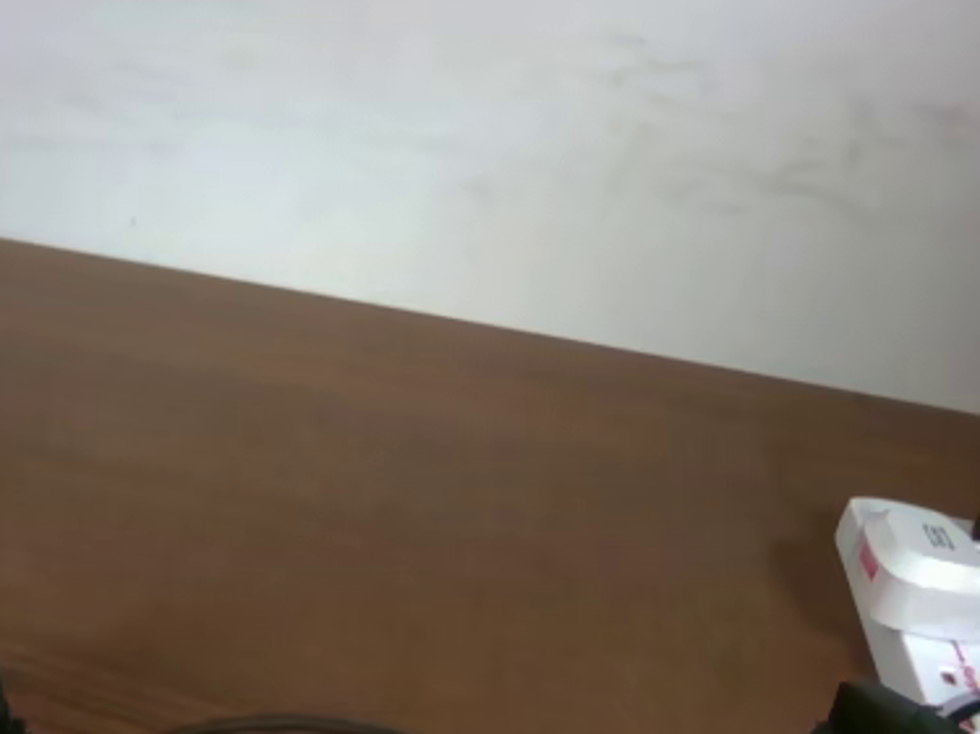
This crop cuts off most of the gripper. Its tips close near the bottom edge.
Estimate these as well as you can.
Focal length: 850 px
fingertip move to the charger @ (330, 724) (inches)	1 left, 6 down, 6 forward
the socket @ (960, 612) side relative to gripper (left/right)	right
camera depth of the socket @ (960, 612) (inches)	13
